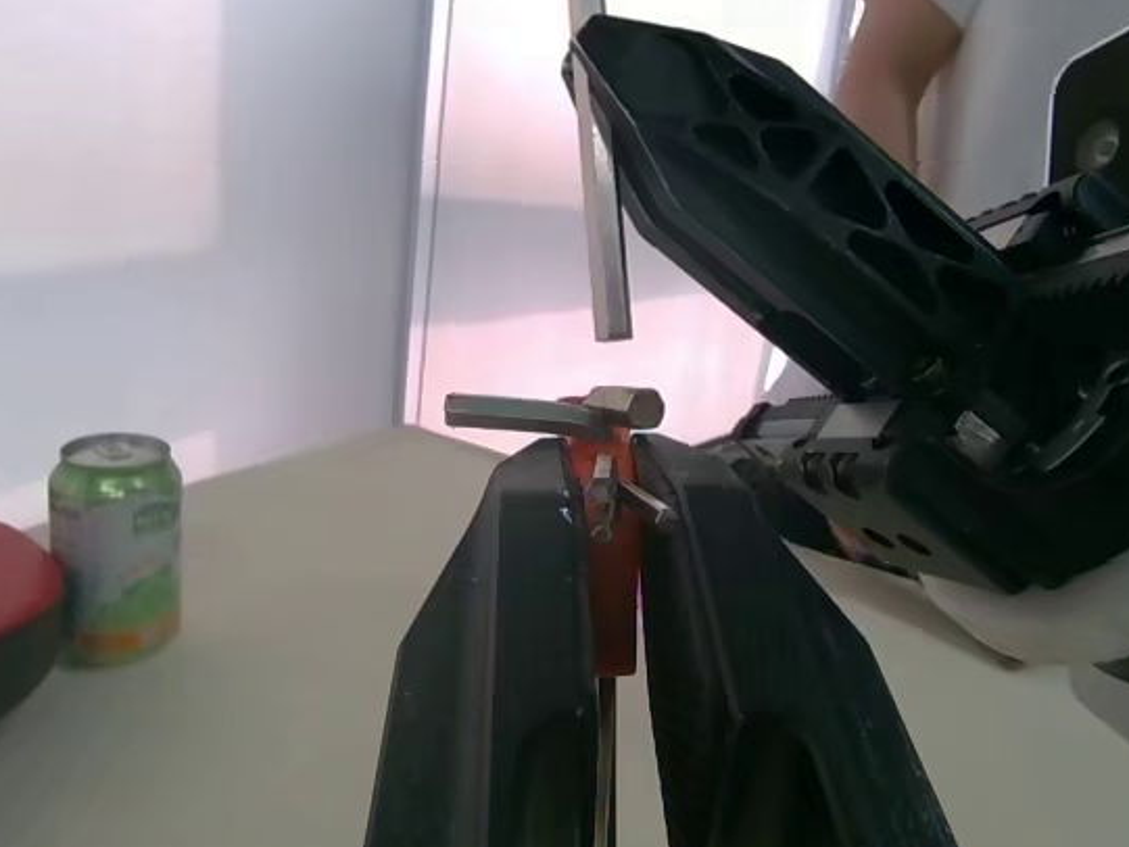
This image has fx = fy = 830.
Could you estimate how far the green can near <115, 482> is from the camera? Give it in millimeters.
It's about 425 mm away.
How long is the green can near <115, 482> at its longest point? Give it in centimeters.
Around 12.5 cm, longest side.
